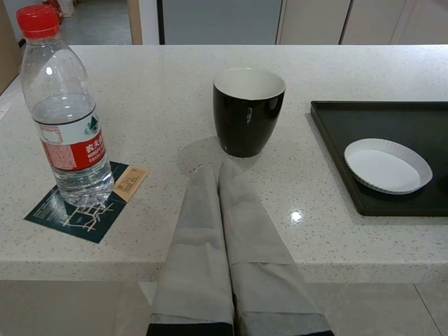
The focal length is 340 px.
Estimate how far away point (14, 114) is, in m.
0.546
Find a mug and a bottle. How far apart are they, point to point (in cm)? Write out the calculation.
Mug: at (248, 88), depth: about 47.0 cm
Bottle: at (60, 101), depth: about 30.8 cm
Gap in the image plane: about 21.0 cm
Depth gap = 47.0 - 30.8 = 16.2 cm
Distance = sqrt(gap in the image plane^2 + depth gap^2) = sqrt(21.0^2 + 16.2^2) = 26.5 cm
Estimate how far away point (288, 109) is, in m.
0.565
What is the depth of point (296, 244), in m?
0.362
